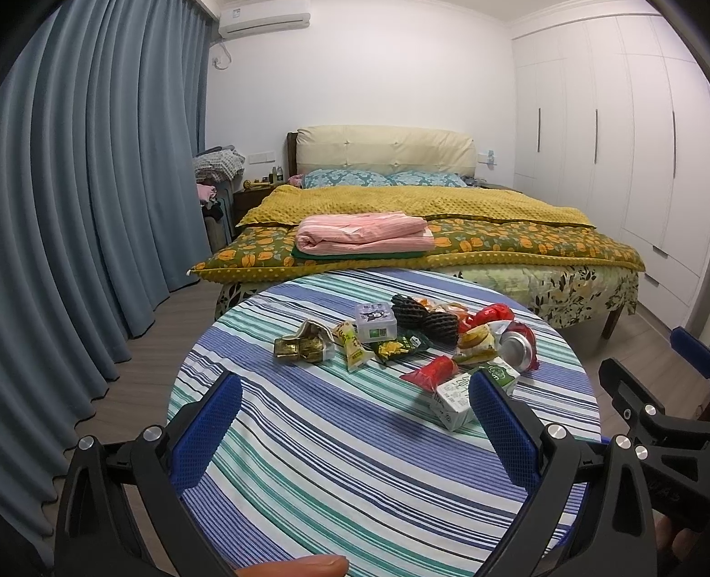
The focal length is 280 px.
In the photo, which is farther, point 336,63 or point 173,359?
point 336,63

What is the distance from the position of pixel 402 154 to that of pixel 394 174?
209 mm

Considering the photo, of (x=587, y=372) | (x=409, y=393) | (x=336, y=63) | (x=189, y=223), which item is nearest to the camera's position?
(x=409, y=393)

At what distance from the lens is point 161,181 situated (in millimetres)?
1308

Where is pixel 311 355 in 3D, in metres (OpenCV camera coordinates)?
(-0.062, 0.096, 0.386)

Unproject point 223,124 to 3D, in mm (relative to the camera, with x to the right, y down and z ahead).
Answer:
(-1233, -1560, 2091)

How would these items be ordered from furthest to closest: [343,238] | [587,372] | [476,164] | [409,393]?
[476,164]
[587,372]
[343,238]
[409,393]

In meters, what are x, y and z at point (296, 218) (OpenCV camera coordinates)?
(-0.214, -0.260, 0.994)

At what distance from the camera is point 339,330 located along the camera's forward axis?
43.4cm

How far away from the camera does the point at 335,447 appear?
0.271 meters

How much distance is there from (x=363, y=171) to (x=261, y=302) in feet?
6.074

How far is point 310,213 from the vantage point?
3.304 ft

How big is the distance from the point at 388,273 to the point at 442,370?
0.365 m

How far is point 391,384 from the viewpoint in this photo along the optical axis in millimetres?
359

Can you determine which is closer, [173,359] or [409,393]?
[409,393]

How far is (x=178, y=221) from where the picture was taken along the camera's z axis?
147.1 centimetres

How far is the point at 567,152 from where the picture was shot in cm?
170.5

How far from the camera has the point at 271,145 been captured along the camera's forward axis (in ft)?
7.427

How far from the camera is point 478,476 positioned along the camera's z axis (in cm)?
22.4

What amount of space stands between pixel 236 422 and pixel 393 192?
1400 millimetres

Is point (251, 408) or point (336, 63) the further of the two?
point (336, 63)

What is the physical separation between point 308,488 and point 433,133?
2.699 meters

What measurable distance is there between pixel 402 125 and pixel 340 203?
1.779 metres
